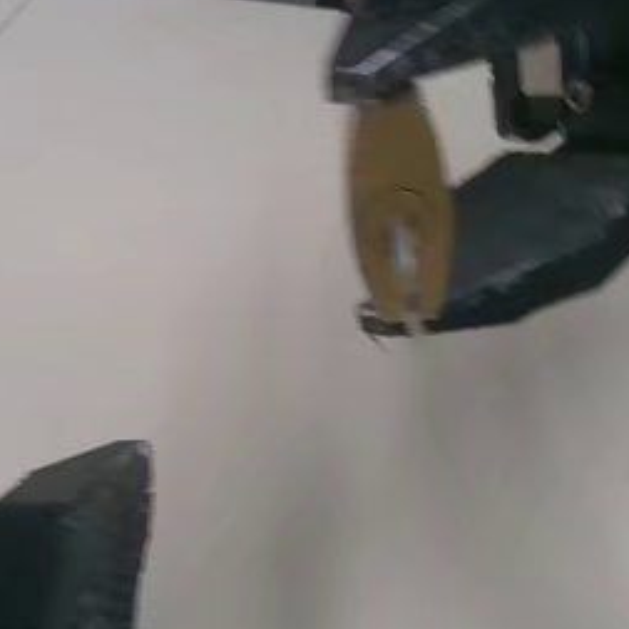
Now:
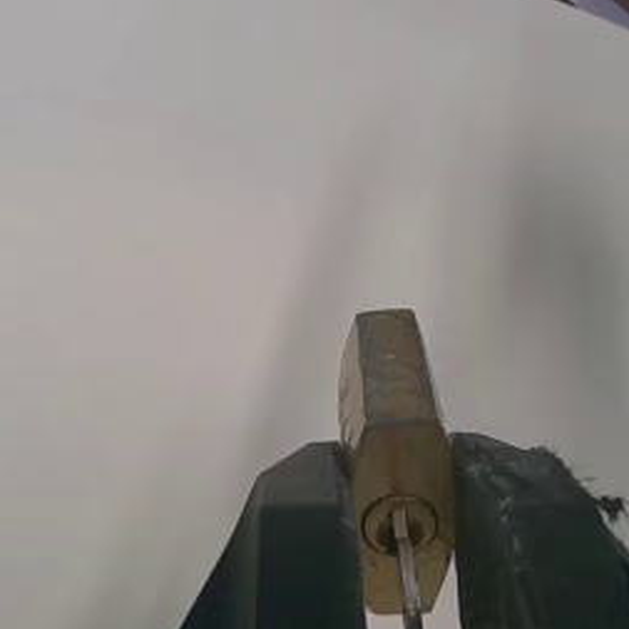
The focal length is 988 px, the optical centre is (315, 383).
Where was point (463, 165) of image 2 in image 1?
hidden
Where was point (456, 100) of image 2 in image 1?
hidden
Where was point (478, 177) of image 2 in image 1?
hidden
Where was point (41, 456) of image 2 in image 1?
hidden
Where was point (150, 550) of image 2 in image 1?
out of view
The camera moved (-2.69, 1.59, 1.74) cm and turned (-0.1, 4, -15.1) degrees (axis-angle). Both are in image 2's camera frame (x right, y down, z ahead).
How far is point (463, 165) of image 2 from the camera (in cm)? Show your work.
Same point in image 1: hidden, so can't triangulate
Depth by eye: about 39.7 cm
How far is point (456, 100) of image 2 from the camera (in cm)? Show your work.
Same point in image 1: hidden, so can't triangulate
Depth by eye: about 44.0 cm
